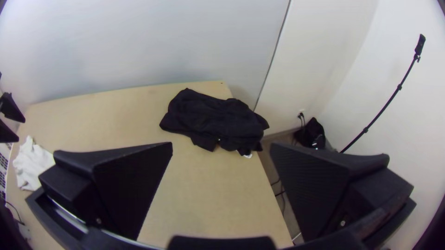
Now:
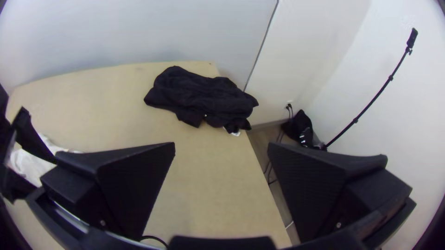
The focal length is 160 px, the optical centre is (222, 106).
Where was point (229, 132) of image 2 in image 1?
[241, 154]
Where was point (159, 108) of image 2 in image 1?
[174, 133]
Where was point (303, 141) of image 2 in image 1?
[316, 148]
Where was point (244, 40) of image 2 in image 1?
[254, 56]
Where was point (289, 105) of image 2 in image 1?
[301, 114]
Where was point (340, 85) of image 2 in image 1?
[351, 92]
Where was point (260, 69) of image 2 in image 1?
[271, 83]
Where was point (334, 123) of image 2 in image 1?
[346, 130]
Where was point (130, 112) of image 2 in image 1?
[146, 137]
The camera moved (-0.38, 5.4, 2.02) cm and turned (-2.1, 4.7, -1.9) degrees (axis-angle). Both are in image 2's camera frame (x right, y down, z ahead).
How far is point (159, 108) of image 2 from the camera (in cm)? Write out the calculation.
Match in image 1: (174, 133)
Lens distortion: too large to triangulate
Depth by eye ≈ 44.1 cm
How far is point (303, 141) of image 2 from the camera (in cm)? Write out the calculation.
Match in image 1: (316, 148)
Lens distortion: too large to triangulate
Depth by eye ≈ 152.6 cm
